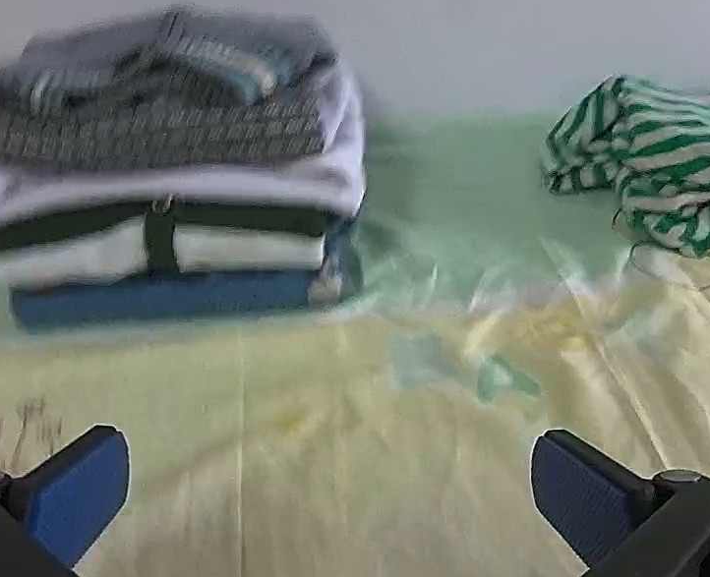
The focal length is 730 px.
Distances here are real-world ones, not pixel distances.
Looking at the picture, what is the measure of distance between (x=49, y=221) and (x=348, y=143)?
0.615 ft

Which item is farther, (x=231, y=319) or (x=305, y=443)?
(x=231, y=319)

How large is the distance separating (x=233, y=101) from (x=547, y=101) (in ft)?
1.125

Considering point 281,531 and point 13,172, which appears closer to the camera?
point 281,531

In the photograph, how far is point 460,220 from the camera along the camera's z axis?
541 mm

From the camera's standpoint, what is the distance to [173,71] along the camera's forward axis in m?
0.406

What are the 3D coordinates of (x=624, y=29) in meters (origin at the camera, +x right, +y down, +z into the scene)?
(0.239, -0.225, 0.588)

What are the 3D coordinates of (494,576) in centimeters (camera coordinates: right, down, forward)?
(6.4, 13.2, 31.5)

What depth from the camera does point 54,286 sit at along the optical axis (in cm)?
45.4

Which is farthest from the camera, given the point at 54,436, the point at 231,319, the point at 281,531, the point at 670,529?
the point at 231,319

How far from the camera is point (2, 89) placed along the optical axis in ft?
1.308

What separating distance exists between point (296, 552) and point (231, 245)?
183 mm

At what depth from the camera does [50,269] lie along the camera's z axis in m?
0.429

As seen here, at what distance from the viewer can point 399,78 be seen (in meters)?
0.614

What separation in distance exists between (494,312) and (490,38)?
266mm

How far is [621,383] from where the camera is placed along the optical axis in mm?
399

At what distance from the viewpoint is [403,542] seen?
1.100 ft

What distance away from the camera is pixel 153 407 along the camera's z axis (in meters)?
0.416

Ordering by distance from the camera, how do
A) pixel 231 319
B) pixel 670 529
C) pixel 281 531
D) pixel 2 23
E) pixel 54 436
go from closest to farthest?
pixel 670 529
pixel 281 531
pixel 54 436
pixel 231 319
pixel 2 23

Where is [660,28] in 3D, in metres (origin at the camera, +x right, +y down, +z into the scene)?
(0.274, -0.229, 0.586)

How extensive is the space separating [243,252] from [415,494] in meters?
0.174

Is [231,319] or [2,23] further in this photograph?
[2,23]

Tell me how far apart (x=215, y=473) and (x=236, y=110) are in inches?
7.80
